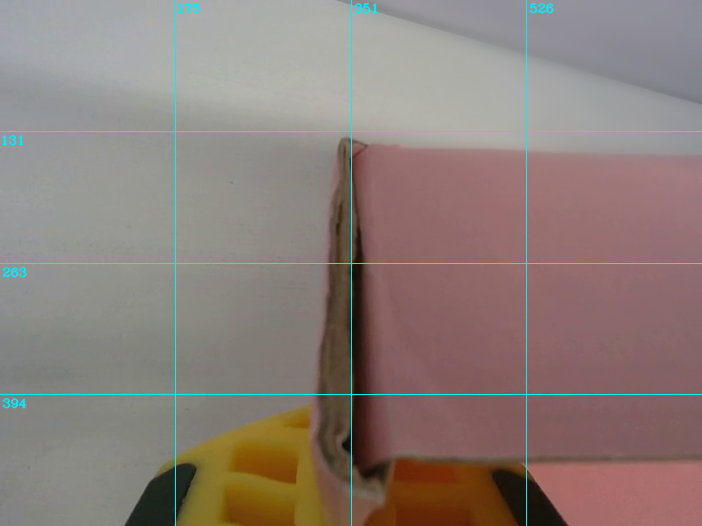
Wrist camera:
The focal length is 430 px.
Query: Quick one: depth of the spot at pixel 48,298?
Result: Around 0.199 m.
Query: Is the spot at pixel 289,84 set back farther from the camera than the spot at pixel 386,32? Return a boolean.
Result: False
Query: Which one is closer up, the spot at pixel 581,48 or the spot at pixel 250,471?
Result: The spot at pixel 250,471.
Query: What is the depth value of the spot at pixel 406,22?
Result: Around 0.406 m.
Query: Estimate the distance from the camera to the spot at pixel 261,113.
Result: Around 0.294 m.
